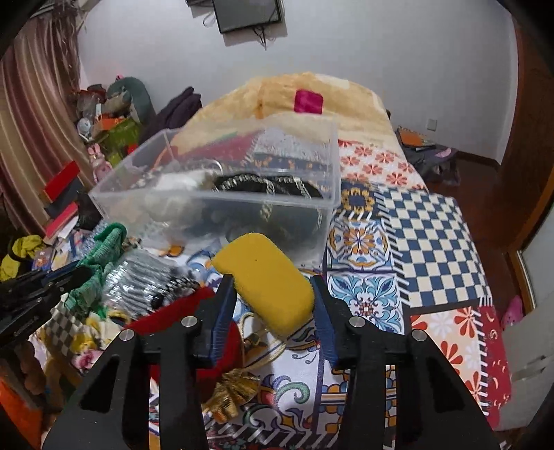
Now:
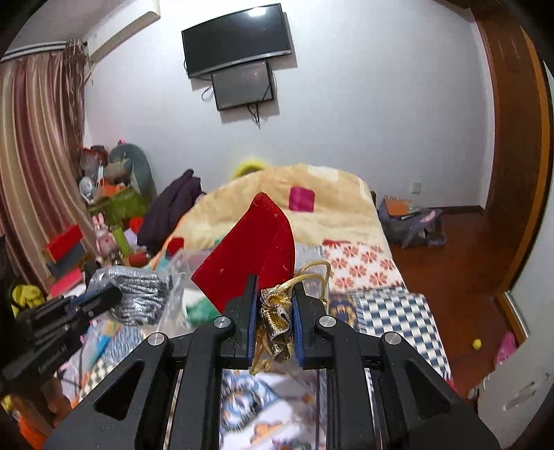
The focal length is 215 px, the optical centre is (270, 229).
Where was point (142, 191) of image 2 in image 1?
[142, 120]
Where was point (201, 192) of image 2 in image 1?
[200, 107]
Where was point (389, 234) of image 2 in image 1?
hidden
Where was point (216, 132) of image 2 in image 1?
[219, 55]
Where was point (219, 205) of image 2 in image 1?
[218, 112]
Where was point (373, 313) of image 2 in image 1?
[396, 202]
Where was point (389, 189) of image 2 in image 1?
[402, 122]
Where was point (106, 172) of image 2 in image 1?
[105, 108]
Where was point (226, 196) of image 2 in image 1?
[226, 103]
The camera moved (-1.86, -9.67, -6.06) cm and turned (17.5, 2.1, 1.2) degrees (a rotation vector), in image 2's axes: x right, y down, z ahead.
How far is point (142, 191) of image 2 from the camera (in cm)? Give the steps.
Same point in image 1: (142, 120)
Lens distortion: too large to triangulate
Depth: about 153.7 cm
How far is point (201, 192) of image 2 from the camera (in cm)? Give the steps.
Same point in image 1: (200, 107)
Lens distortion: too large to triangulate
Depth: about 100.8 cm
